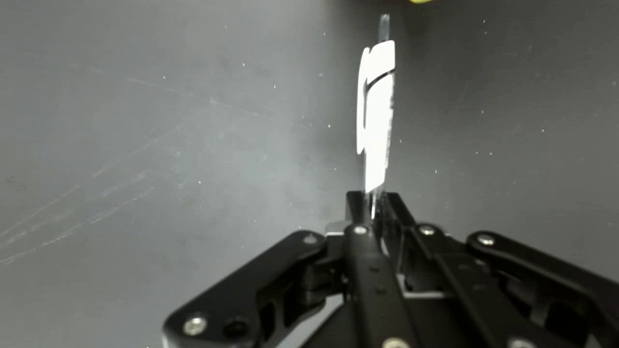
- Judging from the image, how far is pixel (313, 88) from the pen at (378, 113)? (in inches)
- Roughly 5.3 in
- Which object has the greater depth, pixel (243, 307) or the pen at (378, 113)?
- The pen at (378, 113)
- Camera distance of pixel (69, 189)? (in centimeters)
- Roughly 31.5 cm
